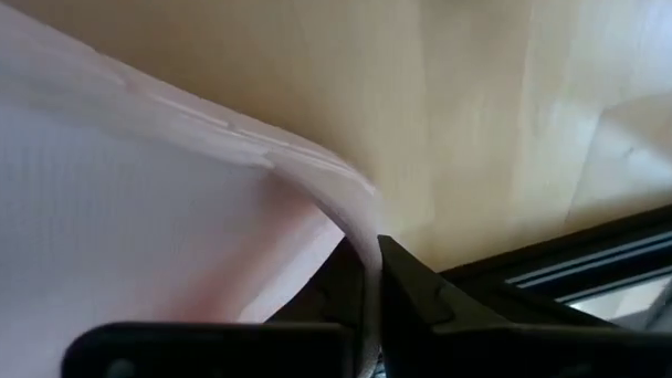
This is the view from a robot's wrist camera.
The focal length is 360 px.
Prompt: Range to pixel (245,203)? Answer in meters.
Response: 0.151 m.

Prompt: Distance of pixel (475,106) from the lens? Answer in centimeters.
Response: 16.9 cm.

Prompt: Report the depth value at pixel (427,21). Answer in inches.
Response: 5.5 in.

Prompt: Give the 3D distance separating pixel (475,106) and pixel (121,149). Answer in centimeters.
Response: 15.3 cm.

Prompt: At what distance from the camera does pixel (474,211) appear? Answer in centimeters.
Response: 21.9 cm.

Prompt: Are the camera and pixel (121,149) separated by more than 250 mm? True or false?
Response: False.

